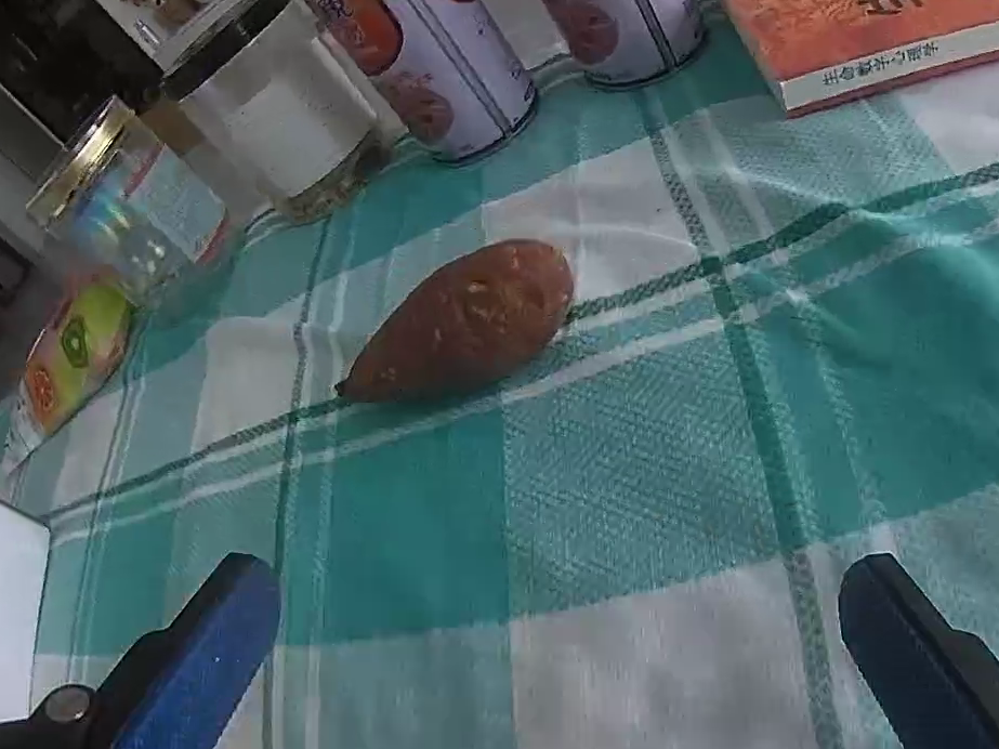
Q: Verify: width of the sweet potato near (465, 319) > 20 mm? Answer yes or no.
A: Yes.
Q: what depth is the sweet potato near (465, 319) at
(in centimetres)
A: Approx. 19.5 cm.
